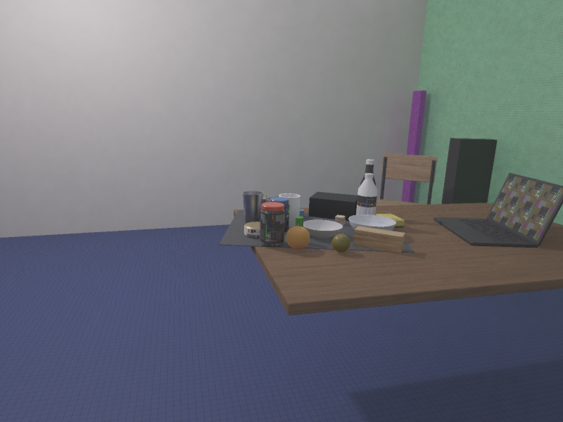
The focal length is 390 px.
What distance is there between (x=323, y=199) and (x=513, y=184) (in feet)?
2.363

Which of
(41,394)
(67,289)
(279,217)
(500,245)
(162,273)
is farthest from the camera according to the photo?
(162,273)

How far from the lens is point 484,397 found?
164.9 cm

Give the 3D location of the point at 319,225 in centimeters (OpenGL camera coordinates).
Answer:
(13.3, -5.0, -135.8)

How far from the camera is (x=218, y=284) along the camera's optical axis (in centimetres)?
265.3

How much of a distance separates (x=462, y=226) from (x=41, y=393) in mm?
1781

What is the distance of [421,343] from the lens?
6.672 ft

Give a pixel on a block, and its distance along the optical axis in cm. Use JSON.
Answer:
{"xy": [378, 239], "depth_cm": 118.0}

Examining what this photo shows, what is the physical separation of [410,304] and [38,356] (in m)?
2.041

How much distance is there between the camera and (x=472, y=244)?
1264 millimetres

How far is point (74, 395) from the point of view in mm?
1581

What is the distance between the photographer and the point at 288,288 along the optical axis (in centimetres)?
91.0

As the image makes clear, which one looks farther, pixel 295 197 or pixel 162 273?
pixel 162 273

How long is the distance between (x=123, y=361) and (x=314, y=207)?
3.756 feet

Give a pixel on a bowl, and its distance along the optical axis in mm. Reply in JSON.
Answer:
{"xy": [372, 221], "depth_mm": 1403}

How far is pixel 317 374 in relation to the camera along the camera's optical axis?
176.1 cm

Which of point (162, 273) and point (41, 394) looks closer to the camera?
point (41, 394)

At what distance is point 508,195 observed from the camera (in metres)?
1.492

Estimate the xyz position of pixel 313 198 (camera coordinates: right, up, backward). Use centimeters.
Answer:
(12.6, 4.8, -153.6)

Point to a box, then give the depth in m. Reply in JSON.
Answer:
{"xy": [332, 205], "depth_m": 1.519}
